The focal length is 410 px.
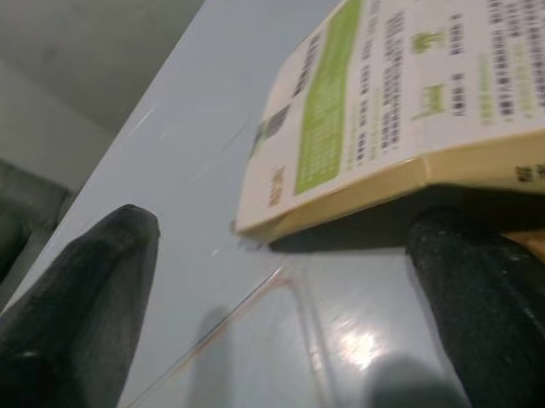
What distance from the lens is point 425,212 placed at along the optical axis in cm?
10.1

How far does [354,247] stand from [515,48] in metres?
0.07

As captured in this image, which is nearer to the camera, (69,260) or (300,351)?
(69,260)

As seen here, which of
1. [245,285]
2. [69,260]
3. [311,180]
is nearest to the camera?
[69,260]

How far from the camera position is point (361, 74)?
0.392 ft

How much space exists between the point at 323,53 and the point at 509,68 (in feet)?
0.27

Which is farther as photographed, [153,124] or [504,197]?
[153,124]

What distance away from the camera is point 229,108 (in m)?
0.26

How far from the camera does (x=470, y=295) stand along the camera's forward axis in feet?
0.25

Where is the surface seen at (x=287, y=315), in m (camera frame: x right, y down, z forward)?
(0.004, 0.035, 0.127)

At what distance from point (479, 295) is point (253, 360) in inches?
2.98

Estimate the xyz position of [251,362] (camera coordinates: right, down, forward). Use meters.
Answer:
(-0.006, 0.049, 0.127)

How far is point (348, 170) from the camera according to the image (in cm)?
10.0

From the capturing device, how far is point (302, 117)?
0.454ft

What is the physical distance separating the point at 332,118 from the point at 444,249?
0.05 meters

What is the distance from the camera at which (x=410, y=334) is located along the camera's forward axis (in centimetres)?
9.7

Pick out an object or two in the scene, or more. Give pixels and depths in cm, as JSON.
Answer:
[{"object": "carton", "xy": [413, 114], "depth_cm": 9.2}]

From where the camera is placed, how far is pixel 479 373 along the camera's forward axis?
0.07 metres
